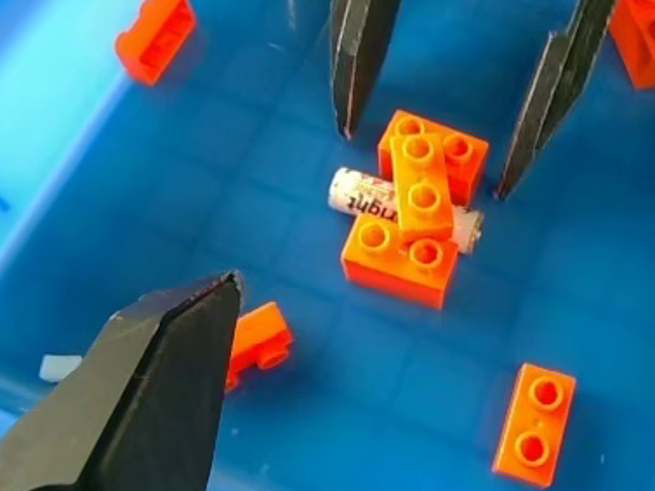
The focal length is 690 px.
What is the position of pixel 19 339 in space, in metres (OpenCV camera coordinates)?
(-0.086, 0.027, 0.204)

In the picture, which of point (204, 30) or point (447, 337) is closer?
point (447, 337)

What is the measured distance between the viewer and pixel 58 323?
205 mm

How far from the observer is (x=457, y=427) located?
0.600ft

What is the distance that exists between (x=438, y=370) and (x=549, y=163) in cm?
7.6

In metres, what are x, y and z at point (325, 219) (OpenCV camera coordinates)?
(0.000, -0.008, 0.211)

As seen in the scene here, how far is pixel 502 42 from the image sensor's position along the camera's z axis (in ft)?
0.75

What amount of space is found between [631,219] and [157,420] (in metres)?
0.17

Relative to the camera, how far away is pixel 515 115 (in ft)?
0.72

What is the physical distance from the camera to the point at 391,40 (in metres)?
0.23

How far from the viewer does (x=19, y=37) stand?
0.20m

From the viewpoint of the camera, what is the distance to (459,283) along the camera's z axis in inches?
7.83

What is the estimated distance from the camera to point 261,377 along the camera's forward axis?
19.4 cm

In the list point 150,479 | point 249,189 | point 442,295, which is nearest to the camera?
point 150,479

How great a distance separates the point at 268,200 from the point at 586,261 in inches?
3.88

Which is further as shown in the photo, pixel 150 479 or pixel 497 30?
pixel 497 30

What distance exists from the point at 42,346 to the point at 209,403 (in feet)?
0.43

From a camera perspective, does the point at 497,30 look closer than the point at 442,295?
No

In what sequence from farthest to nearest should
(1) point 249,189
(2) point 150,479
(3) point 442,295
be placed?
(1) point 249,189 → (3) point 442,295 → (2) point 150,479

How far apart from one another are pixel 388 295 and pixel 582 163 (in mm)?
76

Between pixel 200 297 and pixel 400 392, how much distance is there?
0.369ft

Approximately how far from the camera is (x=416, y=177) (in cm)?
18.6

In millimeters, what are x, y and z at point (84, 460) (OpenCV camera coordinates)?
(-21, 19, 62)
